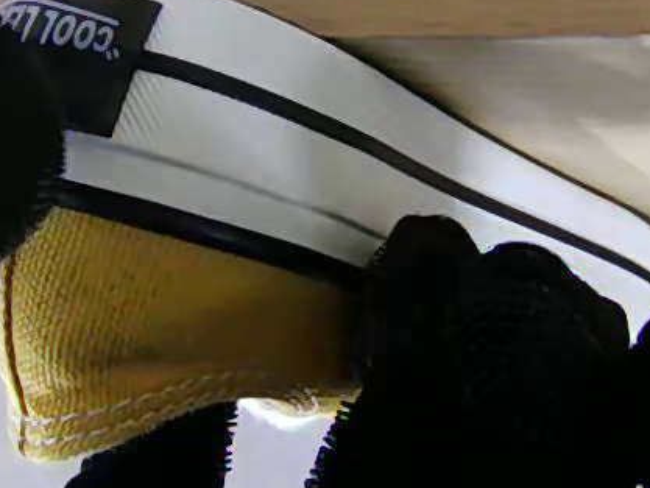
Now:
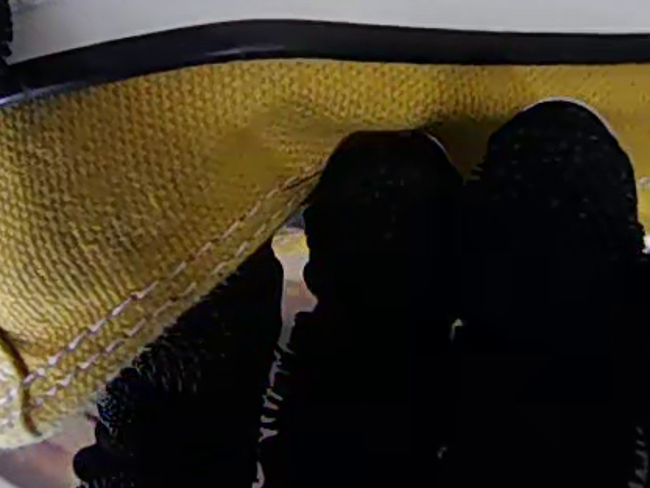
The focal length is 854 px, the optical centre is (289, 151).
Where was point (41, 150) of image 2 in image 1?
moved
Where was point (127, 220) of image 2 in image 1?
moved
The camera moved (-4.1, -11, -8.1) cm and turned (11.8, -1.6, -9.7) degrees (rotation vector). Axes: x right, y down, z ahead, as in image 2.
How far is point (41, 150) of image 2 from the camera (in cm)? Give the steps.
Match in image 1: it moved, so can't triangulate
Depth by eye ≈ 10.4 cm
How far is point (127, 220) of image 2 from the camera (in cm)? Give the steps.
Match in image 1: it moved, so can't triangulate
Depth by eye ≈ 10.8 cm
